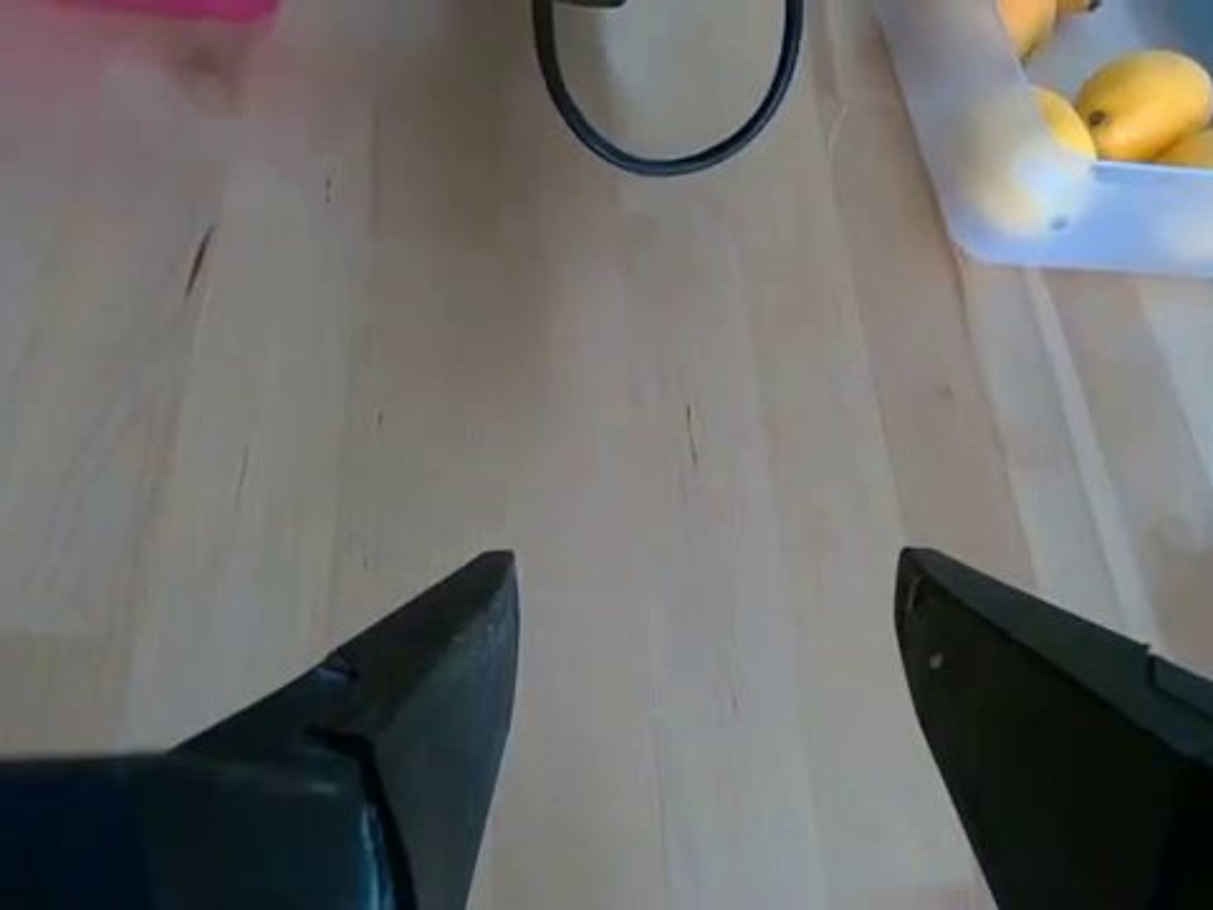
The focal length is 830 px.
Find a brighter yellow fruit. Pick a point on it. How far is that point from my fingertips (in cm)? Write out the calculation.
Where the fingertips would meet: pixel (703, 592), depth ≈ 10.9 cm
Brighter yellow fruit: pixel (1146, 102), depth ≈ 35.1 cm
Ahead = object depth − fingertip depth = 35.1 − 10.9 = 24.2 cm
Right of the fingertips ≈ 21.5 cm
Down from the fingertips ≈ -16.9 cm
Distance = √(ahead² + right² + down²) = √(24.2² + 21.5² + (-16.9)²) = 36.5 cm
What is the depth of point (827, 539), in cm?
27.5
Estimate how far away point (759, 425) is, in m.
0.288
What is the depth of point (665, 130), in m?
0.340
